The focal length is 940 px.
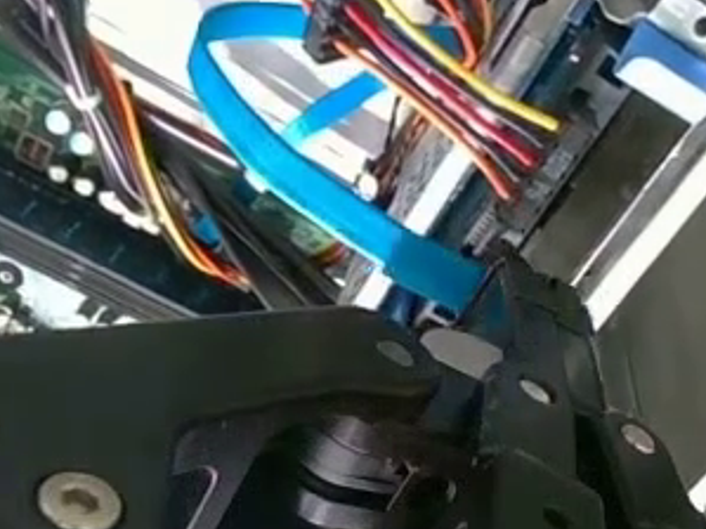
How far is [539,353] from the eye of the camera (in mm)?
140

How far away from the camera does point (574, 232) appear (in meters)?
0.179

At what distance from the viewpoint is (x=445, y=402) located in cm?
12.0

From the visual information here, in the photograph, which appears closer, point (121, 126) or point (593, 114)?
point (593, 114)

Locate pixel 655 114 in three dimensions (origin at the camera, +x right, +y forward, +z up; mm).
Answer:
(54, 166, 27)

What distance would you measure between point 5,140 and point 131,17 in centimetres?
6.0

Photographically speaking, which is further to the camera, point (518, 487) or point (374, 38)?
point (374, 38)

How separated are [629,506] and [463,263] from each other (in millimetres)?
69

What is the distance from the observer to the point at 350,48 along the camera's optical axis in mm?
171

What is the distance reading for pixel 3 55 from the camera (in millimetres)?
328

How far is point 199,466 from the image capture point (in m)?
0.095

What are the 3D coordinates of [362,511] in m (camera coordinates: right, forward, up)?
(0.001, 0.111, -0.030)

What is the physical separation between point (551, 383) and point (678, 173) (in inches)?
2.38

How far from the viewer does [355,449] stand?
110 mm

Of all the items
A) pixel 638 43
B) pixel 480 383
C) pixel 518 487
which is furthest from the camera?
pixel 638 43

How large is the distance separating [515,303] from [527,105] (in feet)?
0.133

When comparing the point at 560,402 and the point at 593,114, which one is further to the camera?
the point at 593,114

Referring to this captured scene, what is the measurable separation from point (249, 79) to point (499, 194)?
17.8cm

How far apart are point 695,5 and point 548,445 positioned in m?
0.081

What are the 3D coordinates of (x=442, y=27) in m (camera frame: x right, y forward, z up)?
(0.021, 0.215, 0.053)

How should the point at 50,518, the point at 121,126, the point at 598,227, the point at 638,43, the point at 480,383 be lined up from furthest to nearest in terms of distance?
the point at 121,126 → the point at 598,227 → the point at 638,43 → the point at 480,383 → the point at 50,518

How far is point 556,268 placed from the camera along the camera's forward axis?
0.183 metres

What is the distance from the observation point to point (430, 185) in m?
0.186
